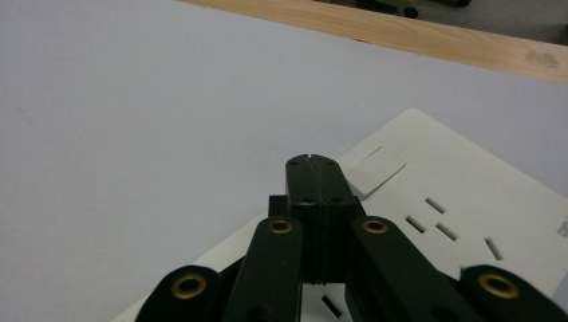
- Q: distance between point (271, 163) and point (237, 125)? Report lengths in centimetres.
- 3.7 cm.
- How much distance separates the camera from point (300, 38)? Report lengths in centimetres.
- 23.9 cm.
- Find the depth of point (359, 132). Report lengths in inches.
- 6.7 in.
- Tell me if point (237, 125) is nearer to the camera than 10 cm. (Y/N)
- N.
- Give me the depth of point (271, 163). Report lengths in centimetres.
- 15.9 cm.
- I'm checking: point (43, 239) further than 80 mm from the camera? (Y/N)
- Y.
